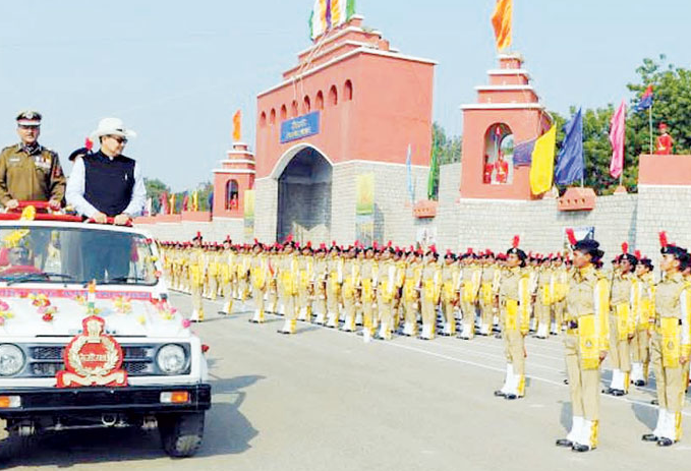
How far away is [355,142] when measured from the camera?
34198 mm

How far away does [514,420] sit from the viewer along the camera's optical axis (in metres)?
9.05

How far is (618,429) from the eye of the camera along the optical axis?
884cm

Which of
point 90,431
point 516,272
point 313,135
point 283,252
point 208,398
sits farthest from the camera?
point 313,135

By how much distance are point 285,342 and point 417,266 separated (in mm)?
4145

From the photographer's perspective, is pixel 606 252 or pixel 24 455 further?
pixel 606 252

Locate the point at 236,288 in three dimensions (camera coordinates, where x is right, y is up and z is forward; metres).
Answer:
(-3.58, -1.74, 28.84)

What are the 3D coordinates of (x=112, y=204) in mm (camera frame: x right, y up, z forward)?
(-2142, 281, 8065)

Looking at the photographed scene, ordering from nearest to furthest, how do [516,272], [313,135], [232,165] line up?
1. [516,272]
2. [313,135]
3. [232,165]

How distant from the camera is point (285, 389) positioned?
34.7ft

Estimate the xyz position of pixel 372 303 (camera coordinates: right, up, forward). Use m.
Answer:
(0.59, -1.47, 18.80)

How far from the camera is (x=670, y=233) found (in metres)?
21.1

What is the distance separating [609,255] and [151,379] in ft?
62.6

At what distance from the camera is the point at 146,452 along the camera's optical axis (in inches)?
284

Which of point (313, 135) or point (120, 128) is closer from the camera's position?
point (120, 128)

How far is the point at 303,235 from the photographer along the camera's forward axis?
144 feet

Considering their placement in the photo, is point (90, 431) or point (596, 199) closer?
point (90, 431)

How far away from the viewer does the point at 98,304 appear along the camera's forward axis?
6992mm

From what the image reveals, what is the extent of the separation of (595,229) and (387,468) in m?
18.5

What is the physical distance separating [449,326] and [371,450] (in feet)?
39.1

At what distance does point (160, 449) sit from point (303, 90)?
1304 inches

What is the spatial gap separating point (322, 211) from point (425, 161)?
895 centimetres

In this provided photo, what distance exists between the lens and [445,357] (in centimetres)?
1467
